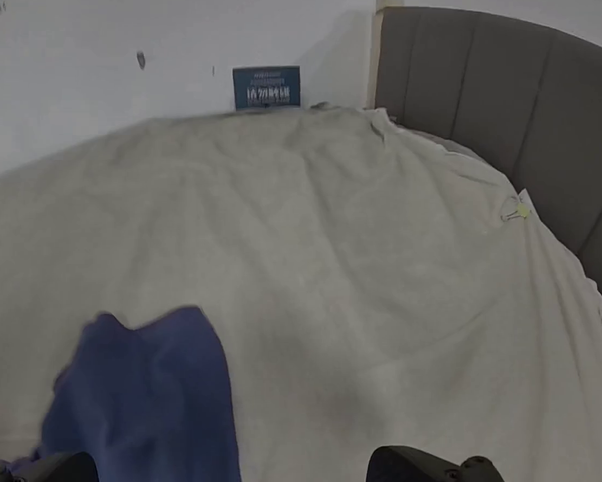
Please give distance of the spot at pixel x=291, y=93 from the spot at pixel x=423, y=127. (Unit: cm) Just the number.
38.4

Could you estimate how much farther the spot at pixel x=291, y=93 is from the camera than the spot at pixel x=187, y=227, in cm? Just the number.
50.9

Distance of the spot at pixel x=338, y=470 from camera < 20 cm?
yes

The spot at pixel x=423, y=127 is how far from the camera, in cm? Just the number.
59.5

